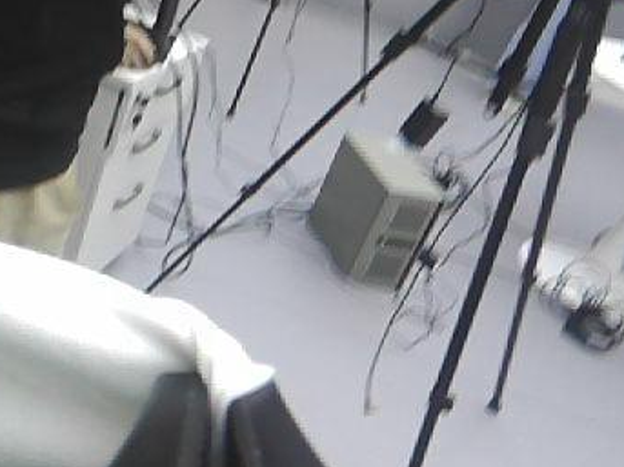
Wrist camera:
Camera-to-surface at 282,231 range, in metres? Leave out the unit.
2.58
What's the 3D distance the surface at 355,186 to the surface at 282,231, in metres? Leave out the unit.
0.25
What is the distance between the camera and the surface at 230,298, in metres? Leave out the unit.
2.19
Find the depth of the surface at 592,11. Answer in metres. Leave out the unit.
1.38
